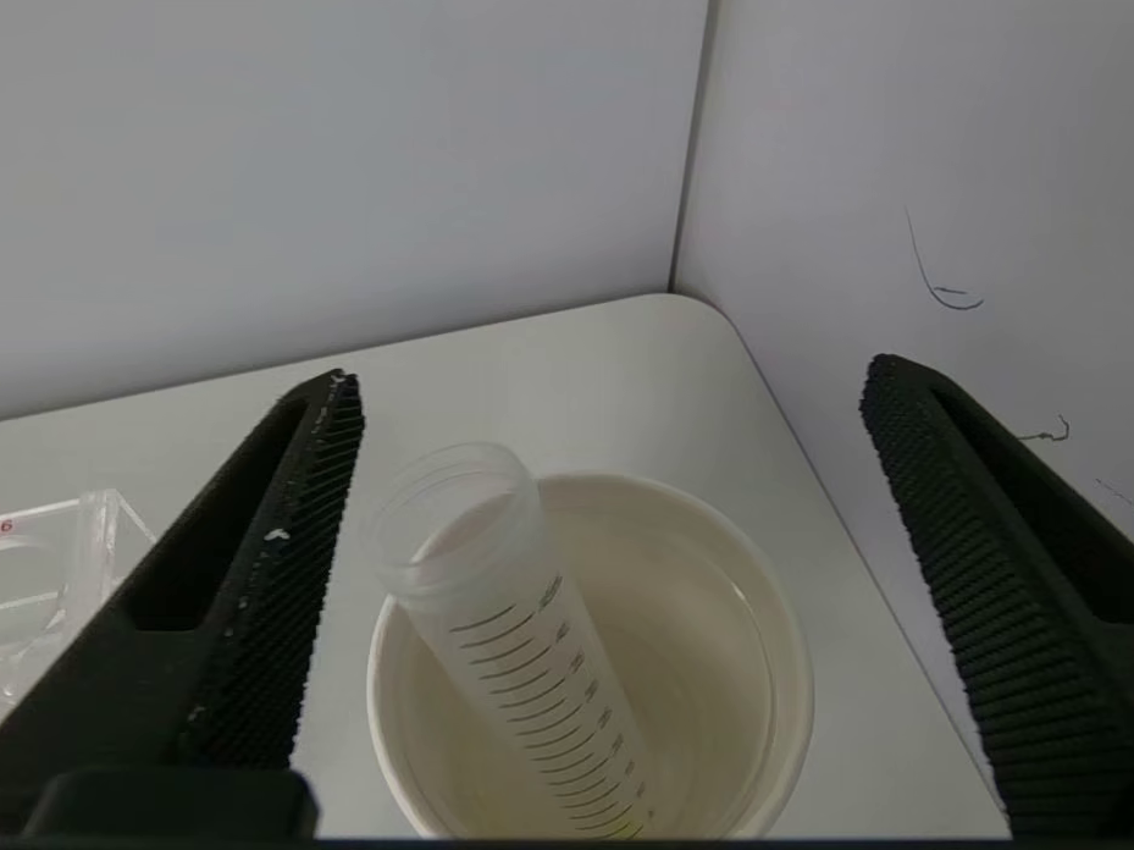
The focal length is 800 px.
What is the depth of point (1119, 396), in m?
0.143
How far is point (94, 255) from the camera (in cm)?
26.3
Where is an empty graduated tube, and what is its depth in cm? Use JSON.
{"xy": [509, 630], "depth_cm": 14.4}
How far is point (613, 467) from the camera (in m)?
0.275
